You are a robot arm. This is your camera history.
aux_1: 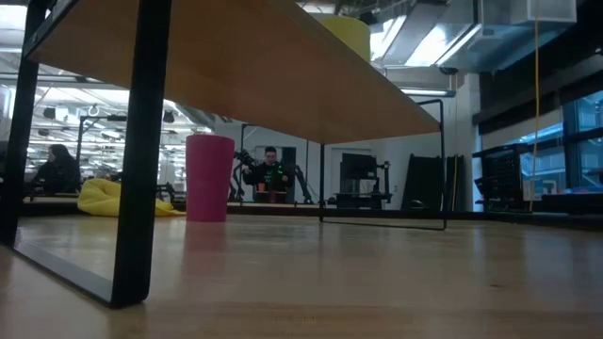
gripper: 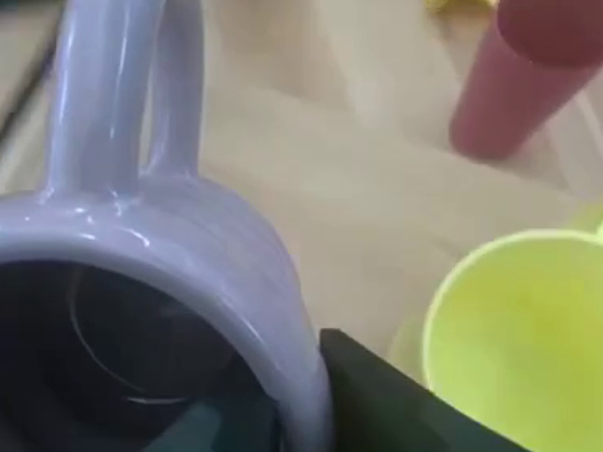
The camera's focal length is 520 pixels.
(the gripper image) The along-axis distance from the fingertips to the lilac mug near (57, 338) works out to 0.017 m.
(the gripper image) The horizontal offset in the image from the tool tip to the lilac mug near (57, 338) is 0.057 m to the left.
